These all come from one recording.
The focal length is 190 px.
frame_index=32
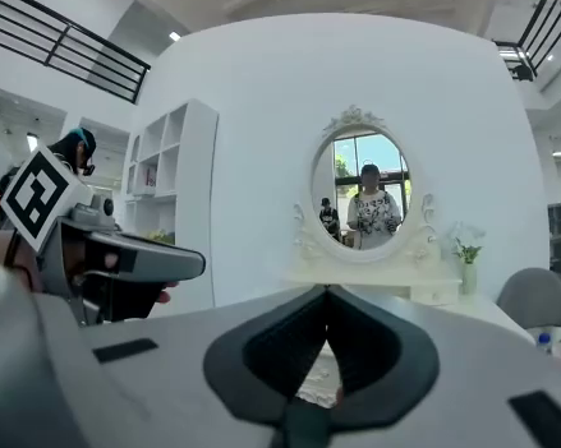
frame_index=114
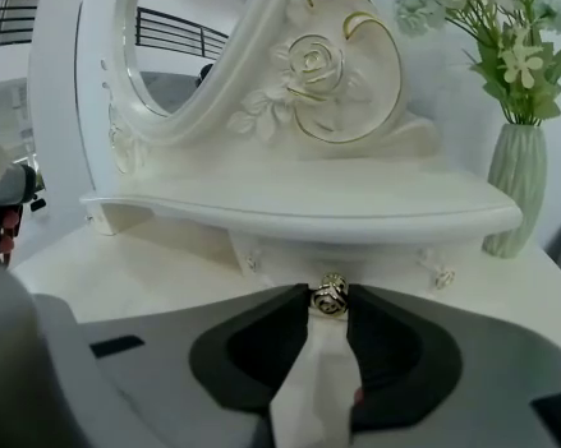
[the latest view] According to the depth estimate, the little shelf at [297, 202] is 0.102 meters from the camera.
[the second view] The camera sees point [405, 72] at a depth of 0.115 meters.
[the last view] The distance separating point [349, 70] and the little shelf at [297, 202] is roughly 0.144 meters.
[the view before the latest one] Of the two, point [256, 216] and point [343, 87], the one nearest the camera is point [343, 87].
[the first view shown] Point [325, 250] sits 0.867 meters from the camera.
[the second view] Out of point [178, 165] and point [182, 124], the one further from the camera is point [178, 165].
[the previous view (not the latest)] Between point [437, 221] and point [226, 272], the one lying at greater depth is point [226, 272].
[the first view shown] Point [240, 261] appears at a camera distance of 1.148 meters.
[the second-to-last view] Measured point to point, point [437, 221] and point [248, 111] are 1.194 meters apart.
